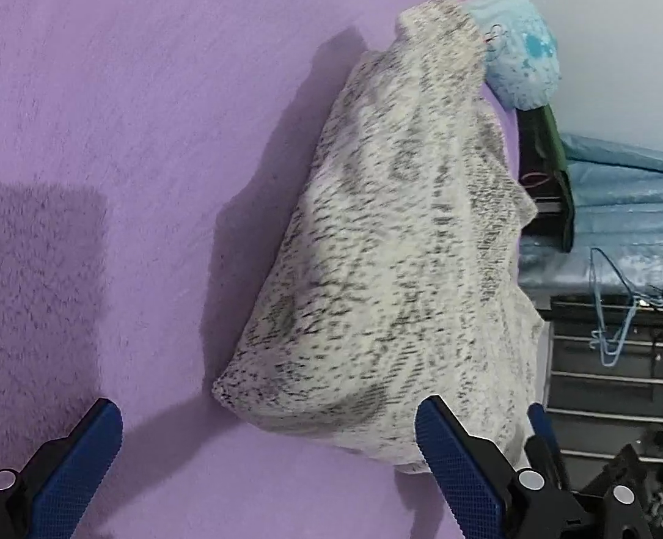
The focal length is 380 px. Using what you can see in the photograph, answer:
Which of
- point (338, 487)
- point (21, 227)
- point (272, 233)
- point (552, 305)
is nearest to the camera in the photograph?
point (21, 227)

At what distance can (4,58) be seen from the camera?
81mm

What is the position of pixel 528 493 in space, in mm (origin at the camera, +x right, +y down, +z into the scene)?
(46, 47, 65)

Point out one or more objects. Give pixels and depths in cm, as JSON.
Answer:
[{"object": "purple cover", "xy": [27, 90], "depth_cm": 9.2}, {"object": "sweater", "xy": [394, 274], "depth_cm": 13.3}]

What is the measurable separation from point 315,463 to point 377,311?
0.133 meters

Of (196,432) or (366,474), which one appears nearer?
(196,432)

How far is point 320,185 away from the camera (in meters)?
0.128

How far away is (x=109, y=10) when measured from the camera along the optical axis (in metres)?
0.117

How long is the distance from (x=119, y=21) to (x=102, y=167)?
73mm

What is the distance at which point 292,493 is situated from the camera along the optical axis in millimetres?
193

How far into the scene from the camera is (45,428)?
97mm

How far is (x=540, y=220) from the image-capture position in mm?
1033

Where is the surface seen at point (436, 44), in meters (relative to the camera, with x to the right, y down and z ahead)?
(0.069, -0.136, 0.196)

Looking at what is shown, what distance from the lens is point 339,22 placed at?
0.902 feet

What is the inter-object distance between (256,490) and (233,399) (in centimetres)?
7.8

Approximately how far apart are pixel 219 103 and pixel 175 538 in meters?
0.205

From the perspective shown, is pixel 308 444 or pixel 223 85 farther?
pixel 308 444

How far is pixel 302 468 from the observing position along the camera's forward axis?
201mm
